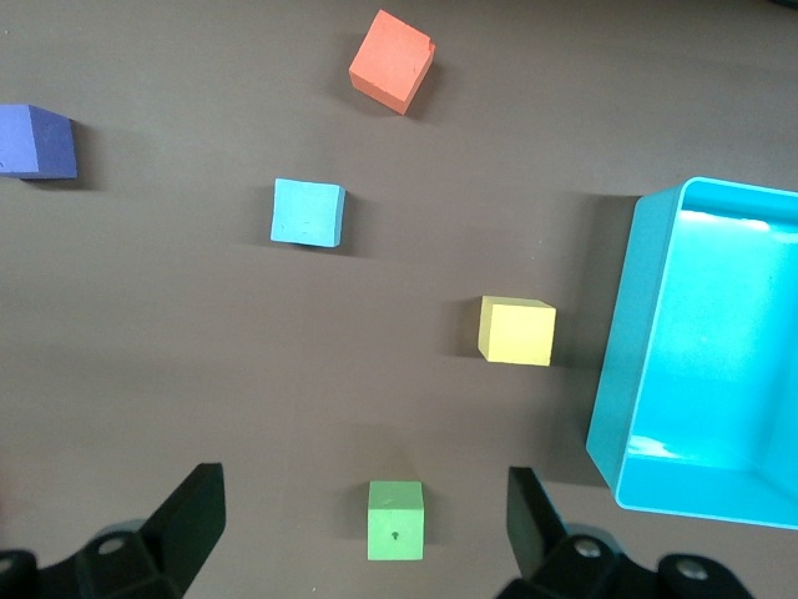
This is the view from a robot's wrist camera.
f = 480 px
From which side of the photo should a sideways-moving cover start so that the yellow cube seen at [516, 327] stays visible longer than the block seen at [392, 63], right or left?

left

Were this image turned on its side counterclockwise, would the block seen at [392, 63] be shown below or above the yellow cube seen at [516, 327]?

below

